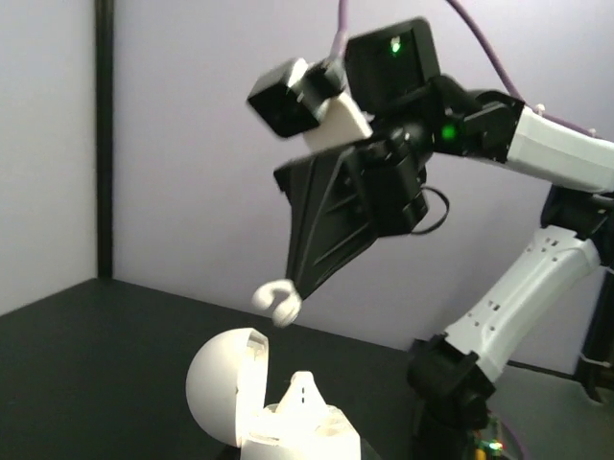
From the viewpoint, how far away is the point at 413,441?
538 mm

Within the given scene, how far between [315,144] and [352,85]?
7.3cm

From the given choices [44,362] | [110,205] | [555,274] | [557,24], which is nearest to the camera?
[555,274]

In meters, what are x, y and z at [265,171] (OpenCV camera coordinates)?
(-0.085, -0.120, 0.850)

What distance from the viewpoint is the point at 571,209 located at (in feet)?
1.639

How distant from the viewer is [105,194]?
0.951 m

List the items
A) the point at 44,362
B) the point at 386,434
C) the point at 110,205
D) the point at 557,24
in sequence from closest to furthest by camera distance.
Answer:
the point at 386,434 → the point at 44,362 → the point at 557,24 → the point at 110,205

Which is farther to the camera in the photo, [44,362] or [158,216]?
[158,216]

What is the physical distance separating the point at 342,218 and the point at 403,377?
517mm

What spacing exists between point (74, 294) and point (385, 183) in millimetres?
808

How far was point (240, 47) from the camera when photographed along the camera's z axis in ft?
2.670

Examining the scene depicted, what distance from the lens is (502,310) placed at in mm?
473

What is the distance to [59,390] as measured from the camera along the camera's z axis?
559 millimetres

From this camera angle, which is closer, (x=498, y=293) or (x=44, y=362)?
(x=498, y=293)

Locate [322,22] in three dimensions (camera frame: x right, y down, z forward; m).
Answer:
(0.029, -0.380, 0.764)

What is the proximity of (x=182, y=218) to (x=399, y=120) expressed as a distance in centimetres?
69.2

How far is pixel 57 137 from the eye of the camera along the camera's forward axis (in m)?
0.822

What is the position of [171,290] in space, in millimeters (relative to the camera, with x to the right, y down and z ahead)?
(-320, 143, 975)

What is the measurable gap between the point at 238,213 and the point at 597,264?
63.0 centimetres

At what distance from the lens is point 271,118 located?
28.0 cm

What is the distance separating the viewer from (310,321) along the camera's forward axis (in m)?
0.886

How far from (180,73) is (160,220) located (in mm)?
324

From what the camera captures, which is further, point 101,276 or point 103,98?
point 101,276
